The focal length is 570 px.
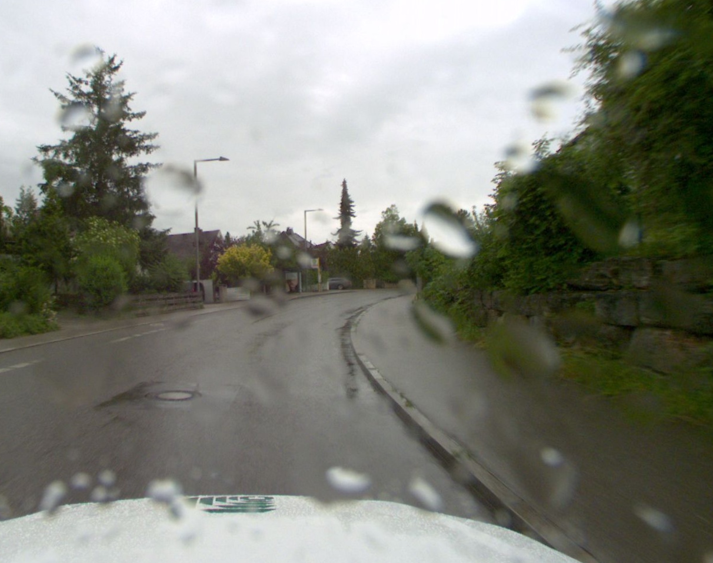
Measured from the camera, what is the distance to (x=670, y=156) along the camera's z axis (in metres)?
6.79

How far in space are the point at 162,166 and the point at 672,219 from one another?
2985 centimetres

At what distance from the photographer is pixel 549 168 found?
33.0ft

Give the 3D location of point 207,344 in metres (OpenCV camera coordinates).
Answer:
(-3.66, 1.50, 13.35)

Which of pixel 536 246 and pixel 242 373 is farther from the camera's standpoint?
pixel 536 246

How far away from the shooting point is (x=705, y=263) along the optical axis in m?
6.74

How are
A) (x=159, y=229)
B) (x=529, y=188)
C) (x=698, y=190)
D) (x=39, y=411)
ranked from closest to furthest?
(x=39, y=411), (x=698, y=190), (x=529, y=188), (x=159, y=229)

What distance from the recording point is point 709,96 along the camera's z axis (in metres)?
6.12

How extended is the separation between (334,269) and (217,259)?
25.0m

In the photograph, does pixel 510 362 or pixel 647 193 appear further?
pixel 510 362

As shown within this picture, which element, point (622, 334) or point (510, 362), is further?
point (510, 362)

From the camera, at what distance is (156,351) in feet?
37.6

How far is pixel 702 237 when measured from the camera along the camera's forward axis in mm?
7570

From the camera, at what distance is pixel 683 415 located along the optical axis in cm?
624

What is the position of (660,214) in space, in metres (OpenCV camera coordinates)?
(3.10, -0.71, 7.10)

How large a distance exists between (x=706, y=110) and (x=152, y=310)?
21.3m

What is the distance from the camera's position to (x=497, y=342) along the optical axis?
11457 millimetres

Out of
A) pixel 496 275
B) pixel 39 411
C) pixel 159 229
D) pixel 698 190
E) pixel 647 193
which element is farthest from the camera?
pixel 159 229

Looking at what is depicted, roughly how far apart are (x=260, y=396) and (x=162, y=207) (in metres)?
26.3

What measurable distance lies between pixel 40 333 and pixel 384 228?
67.7 m

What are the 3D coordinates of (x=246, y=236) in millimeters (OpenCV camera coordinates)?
(-11314, -4374, 55925)

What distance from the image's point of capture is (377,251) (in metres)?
82.1

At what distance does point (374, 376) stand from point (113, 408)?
4.09m
